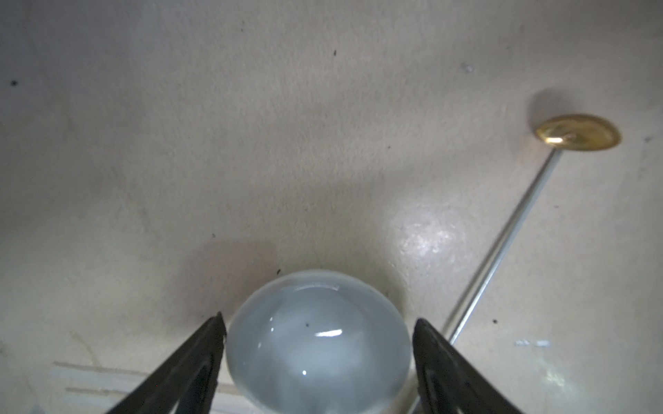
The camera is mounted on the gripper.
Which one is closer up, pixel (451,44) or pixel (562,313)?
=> Pixel (451,44)
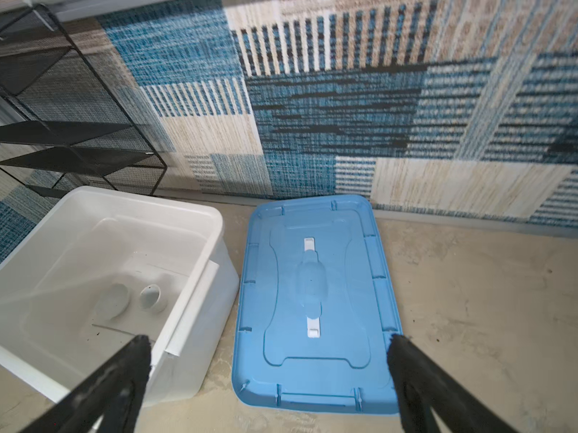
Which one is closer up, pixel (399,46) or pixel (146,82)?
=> Pixel (399,46)
